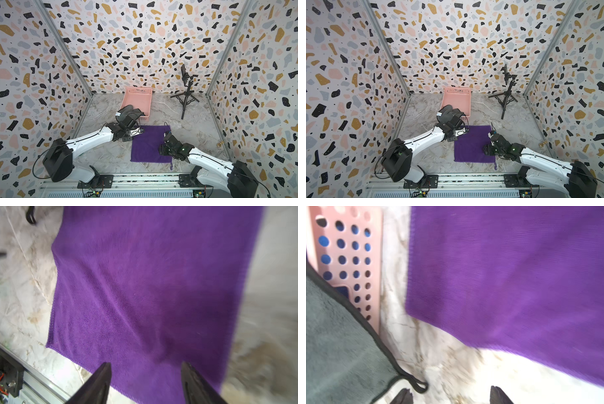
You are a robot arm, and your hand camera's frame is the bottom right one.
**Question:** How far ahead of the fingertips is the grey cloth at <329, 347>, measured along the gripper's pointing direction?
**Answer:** ~5.1 cm

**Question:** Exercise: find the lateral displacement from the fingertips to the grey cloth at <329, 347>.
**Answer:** 12.4 cm left

